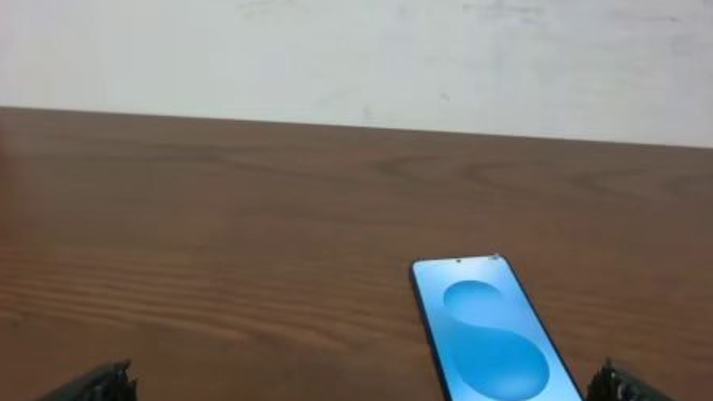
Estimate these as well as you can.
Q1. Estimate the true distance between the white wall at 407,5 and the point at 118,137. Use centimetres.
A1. Looks like 35.7 cm.

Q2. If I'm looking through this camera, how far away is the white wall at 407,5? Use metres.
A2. The camera is 0.551 m from the white wall at 407,5.

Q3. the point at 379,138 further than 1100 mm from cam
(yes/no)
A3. No

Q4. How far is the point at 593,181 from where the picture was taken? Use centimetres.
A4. Somewhere near 51.3 cm.

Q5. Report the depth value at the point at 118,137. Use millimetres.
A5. 594 mm, roughly.

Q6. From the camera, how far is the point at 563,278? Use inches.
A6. The depth is 15.1 in.

